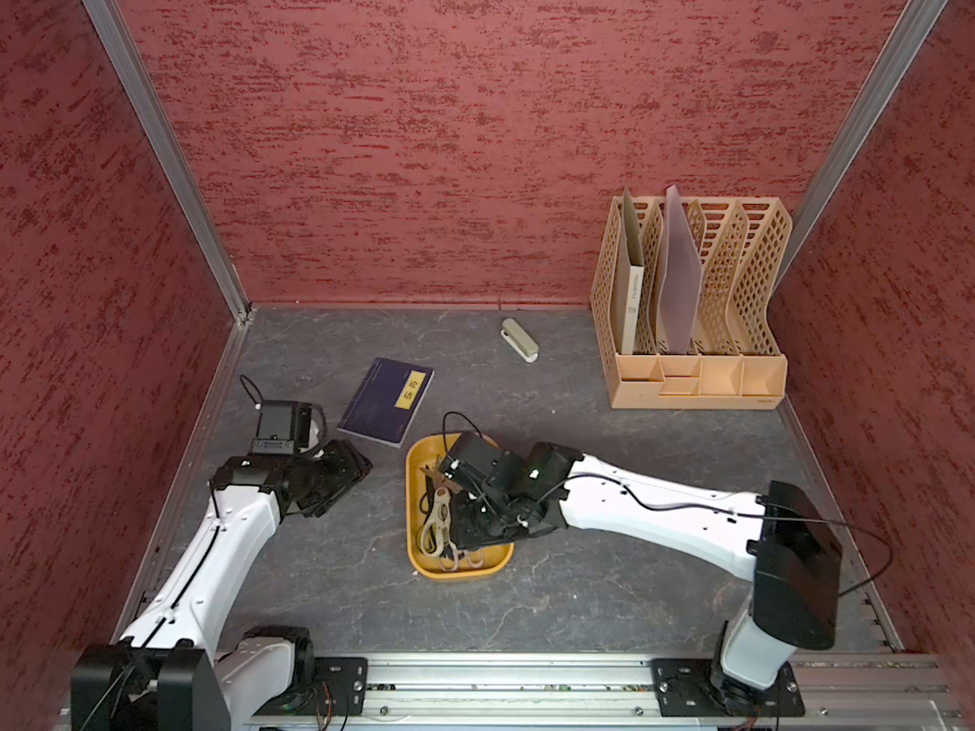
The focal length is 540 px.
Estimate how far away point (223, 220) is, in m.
1.088
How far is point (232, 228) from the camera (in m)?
1.107
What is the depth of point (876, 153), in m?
0.904
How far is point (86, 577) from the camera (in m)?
0.784
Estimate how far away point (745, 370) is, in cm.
102.7
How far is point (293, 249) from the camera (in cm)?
114.6
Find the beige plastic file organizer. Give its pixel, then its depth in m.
(681, 292), 1.074 m
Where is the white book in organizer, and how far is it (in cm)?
(631, 265), 88.0 cm
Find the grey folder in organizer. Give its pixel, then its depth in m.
(681, 290), 1.076 m
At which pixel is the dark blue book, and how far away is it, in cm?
(382, 409), 104.6 cm
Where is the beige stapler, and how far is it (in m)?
(512, 332), 1.148 m
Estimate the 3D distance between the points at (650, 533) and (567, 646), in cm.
39.1
